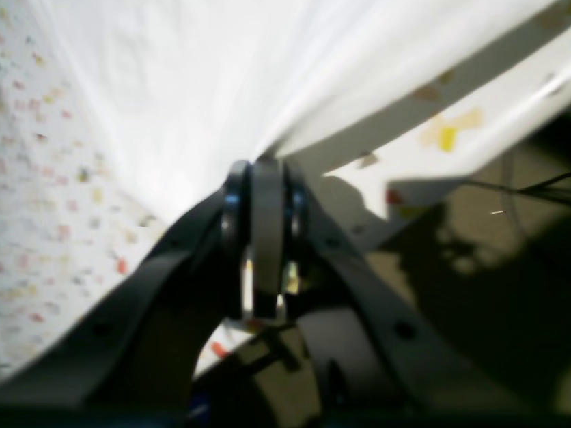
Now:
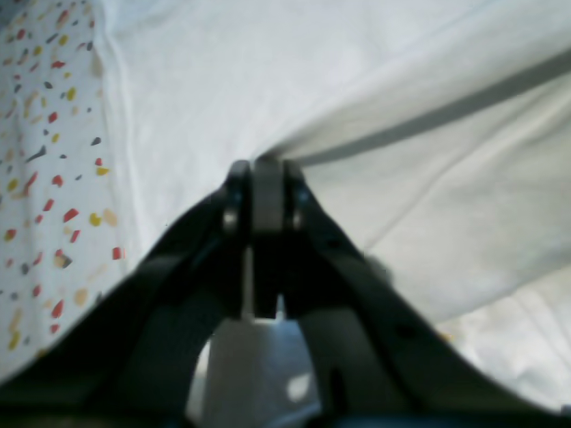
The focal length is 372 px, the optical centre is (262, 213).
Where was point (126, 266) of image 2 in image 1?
[71, 120]
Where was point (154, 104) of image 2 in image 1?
out of view
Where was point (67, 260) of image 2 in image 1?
[39, 137]
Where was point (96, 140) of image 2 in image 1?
[29, 41]
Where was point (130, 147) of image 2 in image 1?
[50, 34]
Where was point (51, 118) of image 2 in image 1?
out of view
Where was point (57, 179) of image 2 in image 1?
[16, 85]
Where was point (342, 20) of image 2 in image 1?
out of view
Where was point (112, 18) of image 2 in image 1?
out of view
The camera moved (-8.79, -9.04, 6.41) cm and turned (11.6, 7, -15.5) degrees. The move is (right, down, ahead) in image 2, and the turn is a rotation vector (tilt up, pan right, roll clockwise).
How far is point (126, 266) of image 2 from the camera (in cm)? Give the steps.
Same point in image 1: (71, 120)
Lens distortion: small
Corrected for the turn = (71, 120) rotated by (-11.6, -7, 15.5) degrees = (44, 138)
Disparity in y = 138 - 266 = -128 px
Pixels from centre = 138 - 213 = -75 px
Depth = (focal length * move down - pixels from centre * move ahead) / disparity = (372 * (-9.04) - (-75) * 6.41) / (-128) = (-3362.88 - (-480.75)) / (-128) = -2882.13 / (-128) = 22.5 cm
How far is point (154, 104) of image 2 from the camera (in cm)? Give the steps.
Same point in image 1: out of view, so can't triangulate
Depth by eye: about 25.2 cm
